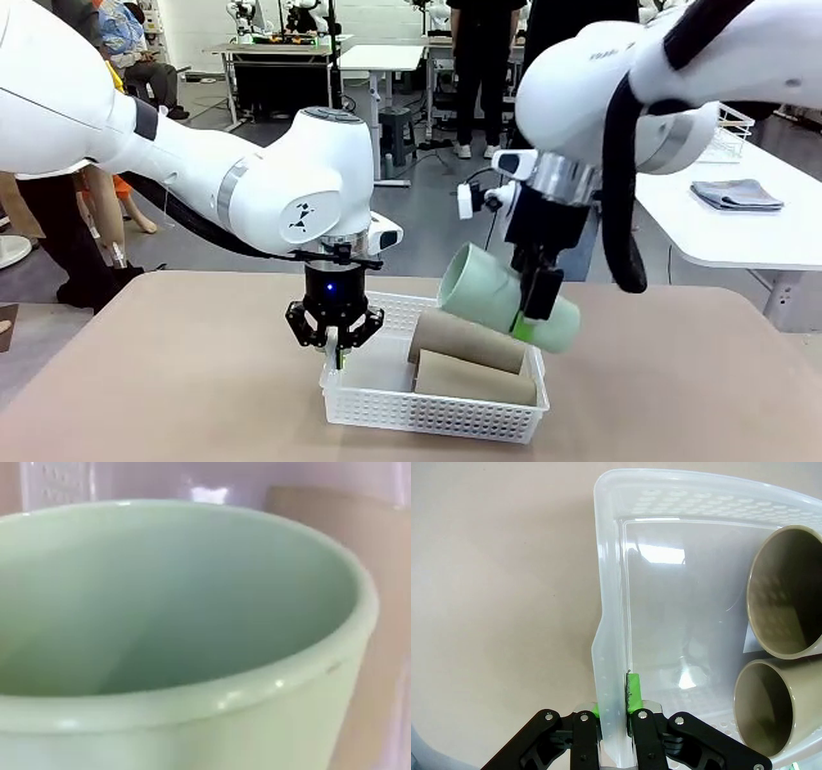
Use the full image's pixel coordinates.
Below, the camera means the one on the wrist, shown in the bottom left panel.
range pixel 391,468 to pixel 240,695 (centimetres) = 28.4
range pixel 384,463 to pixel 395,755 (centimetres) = 18.1
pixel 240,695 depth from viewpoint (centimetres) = 4.9
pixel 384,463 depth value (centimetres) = 28.7
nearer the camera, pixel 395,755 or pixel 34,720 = pixel 34,720
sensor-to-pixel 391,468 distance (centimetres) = 28.7
